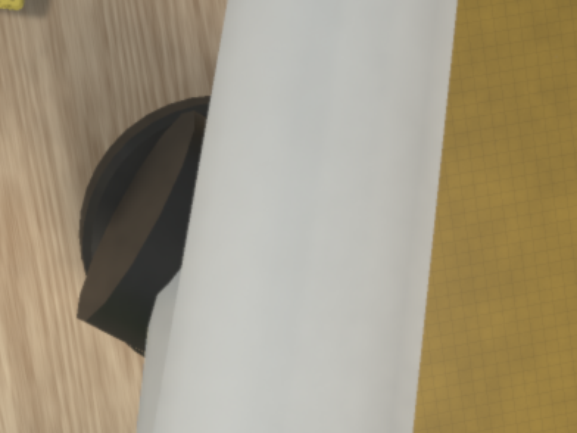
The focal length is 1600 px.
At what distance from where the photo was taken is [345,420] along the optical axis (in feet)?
1.477

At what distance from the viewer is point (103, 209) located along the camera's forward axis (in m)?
0.730

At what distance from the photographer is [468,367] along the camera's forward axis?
1.743m

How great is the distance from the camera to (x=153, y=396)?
1.845 feet

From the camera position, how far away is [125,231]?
0.671 m

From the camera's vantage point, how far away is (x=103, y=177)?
2.394 feet

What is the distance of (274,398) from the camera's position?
0.449 meters

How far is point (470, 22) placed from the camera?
1.669 meters

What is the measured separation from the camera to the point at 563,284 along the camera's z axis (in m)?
1.745
